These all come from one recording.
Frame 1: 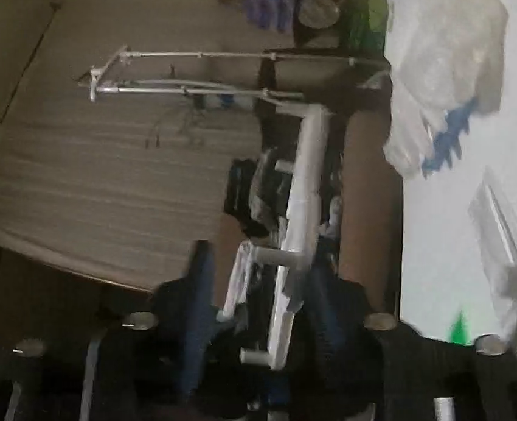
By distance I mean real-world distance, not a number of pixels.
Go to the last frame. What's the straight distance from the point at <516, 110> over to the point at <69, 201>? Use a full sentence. From the point at <516, 110> to the point at <69, 201> it is 200 cm.
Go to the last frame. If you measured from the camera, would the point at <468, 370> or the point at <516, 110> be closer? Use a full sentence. When the point at <468, 370> and the point at <516, 110> are compared by distance to the camera, the closer is the point at <468, 370>.
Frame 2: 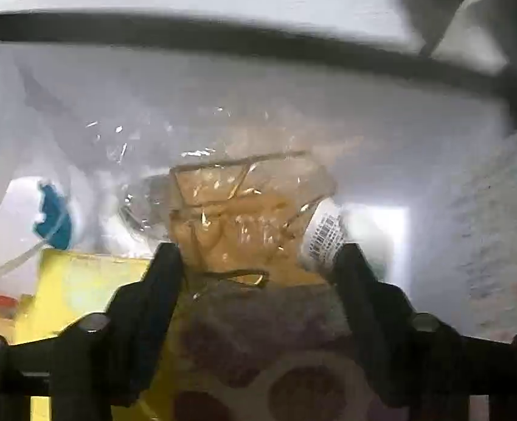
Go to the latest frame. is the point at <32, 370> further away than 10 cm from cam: No
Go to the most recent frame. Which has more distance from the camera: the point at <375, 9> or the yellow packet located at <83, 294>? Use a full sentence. Looking at the yellow packet located at <83, 294> and the point at <375, 9>, the one further back is the point at <375, 9>.
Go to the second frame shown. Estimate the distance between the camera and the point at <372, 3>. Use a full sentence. The distance from the camera to the point at <372, 3> is 27 cm.
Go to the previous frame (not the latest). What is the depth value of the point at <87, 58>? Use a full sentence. By my estimate, the point at <87, 58> is 209 cm from the camera.
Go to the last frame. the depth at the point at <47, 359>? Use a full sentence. From where the picture was taken, the point at <47, 359> is about 7 cm away.
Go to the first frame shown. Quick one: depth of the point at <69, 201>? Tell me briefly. The depth of the point at <69, 201> is 183 cm.
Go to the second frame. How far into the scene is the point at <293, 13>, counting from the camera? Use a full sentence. Measured from the camera, the point at <293, 13> is 27 cm away.
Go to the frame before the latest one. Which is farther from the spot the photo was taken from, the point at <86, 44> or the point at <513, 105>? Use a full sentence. Between the point at <86, 44> and the point at <513, 105>, the more distant from the lens is the point at <86, 44>.
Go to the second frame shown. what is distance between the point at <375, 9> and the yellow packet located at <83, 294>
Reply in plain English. Straight-line distance, the point at <375, 9> to the yellow packet located at <83, 294>: 29 cm.
